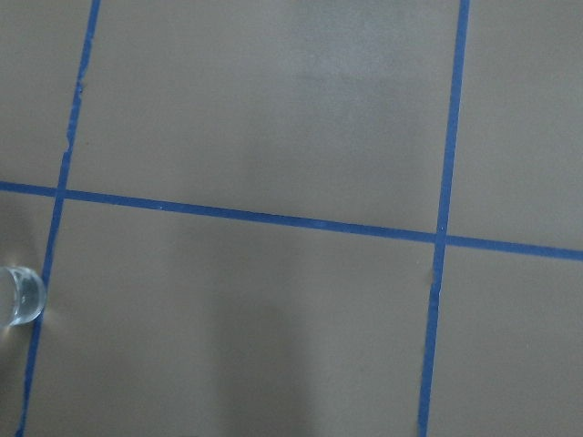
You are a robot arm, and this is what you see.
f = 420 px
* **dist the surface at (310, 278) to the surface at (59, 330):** 26.8 centimetres
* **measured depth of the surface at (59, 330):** 44.1 centimetres
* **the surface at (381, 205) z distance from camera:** 42.9 centimetres
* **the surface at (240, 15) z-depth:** 45.7 centimetres
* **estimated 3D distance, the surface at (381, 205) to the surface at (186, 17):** 29.4 centimetres
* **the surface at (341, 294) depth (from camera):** 42.4 centimetres
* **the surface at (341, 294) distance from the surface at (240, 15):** 31.7 centimetres
